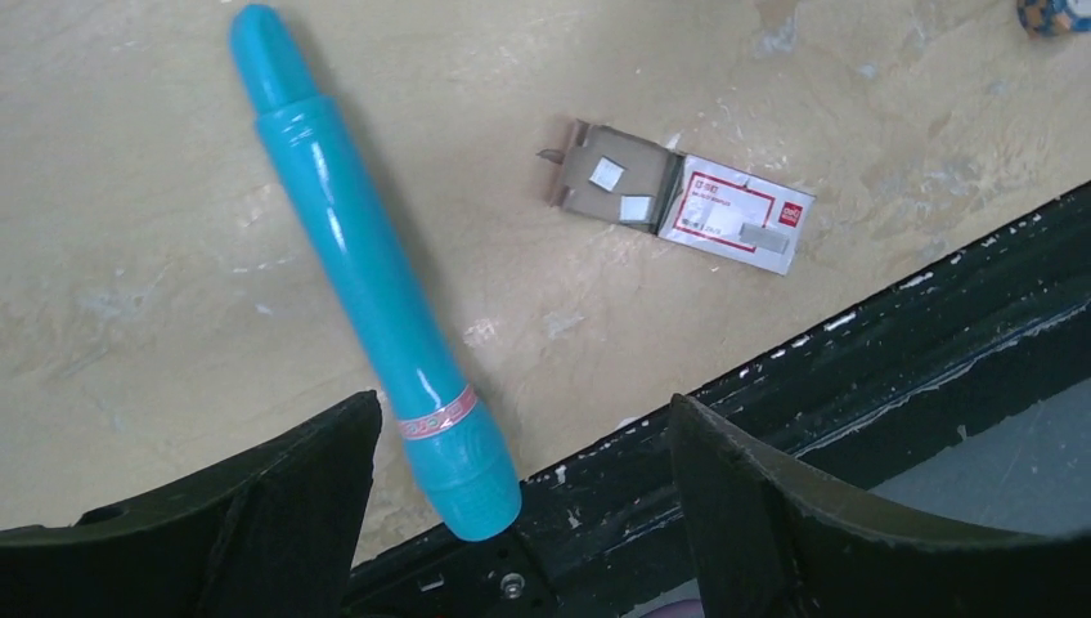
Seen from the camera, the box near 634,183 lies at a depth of 10 inches.
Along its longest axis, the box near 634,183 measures 5 inches.
